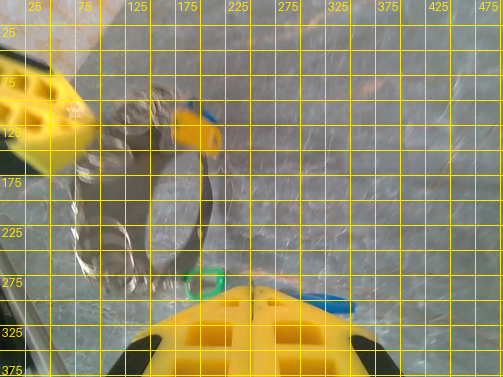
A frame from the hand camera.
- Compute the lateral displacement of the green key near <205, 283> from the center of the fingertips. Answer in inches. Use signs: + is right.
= -1.6
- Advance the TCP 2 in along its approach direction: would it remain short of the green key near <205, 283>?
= yep
